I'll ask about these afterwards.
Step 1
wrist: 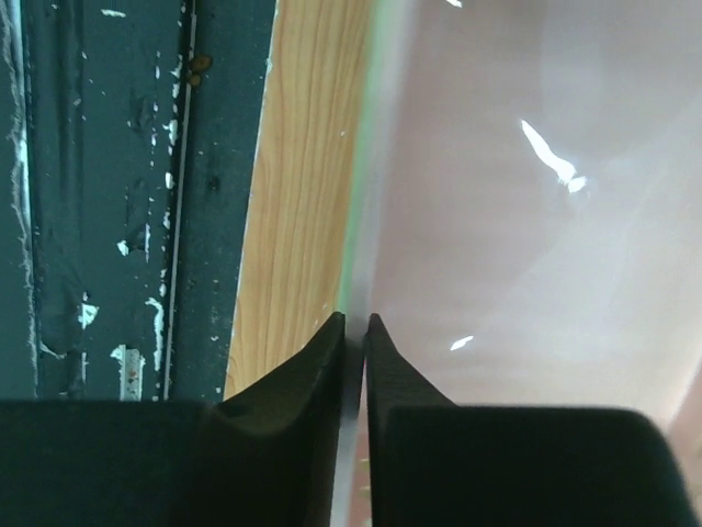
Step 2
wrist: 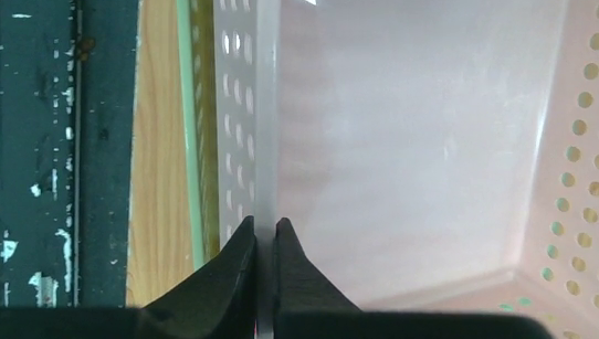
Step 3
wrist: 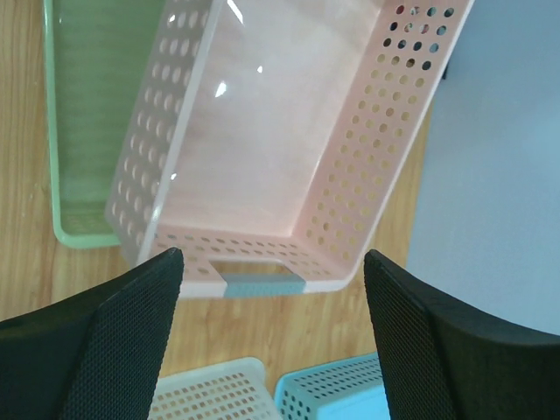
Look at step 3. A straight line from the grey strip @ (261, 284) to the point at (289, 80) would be 17.2 cm long.
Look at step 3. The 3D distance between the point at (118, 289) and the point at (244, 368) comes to 47.9 cm.
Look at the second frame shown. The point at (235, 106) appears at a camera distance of 15.9 cm.
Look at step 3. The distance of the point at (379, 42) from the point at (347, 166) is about 11.8 cm.
